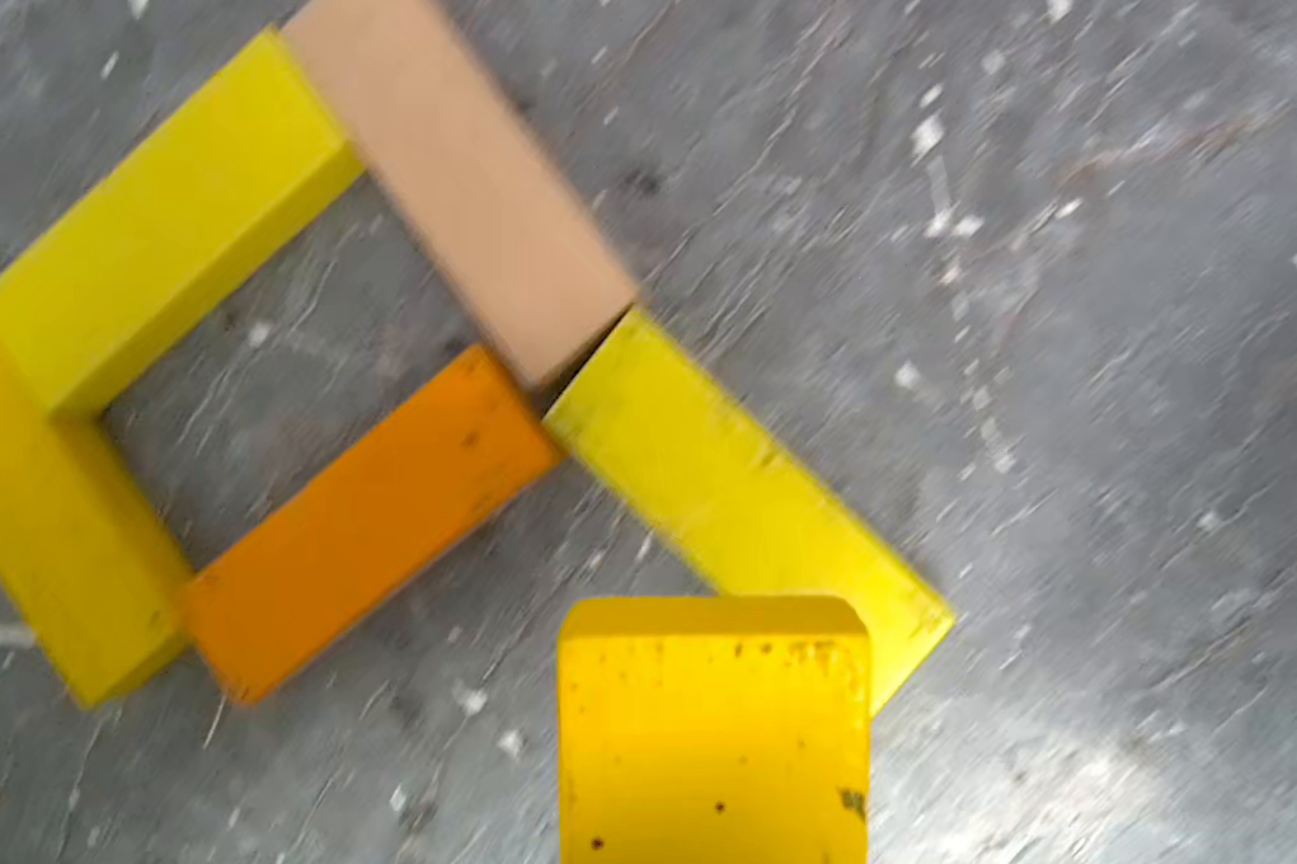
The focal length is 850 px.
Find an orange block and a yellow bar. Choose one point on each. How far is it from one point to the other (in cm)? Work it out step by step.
Orange block: pixel (456, 449), depth: about 17.7 cm
Yellow bar: pixel (244, 163), depth: about 17.9 cm
Difference in the image plane: about 7.2 cm
Depth difference = 17.9 - 17.7 = 0.2 cm
Total distance = sqrt(difference in the image plane^2 + depth difference^2) = sqrt(7.2^2 + 0.2^2) = 7.2 cm
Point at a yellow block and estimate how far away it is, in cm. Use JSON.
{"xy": [718, 714], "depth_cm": 7.2}
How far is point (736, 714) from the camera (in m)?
0.072
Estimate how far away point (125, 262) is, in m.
0.183
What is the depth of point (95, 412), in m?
0.197
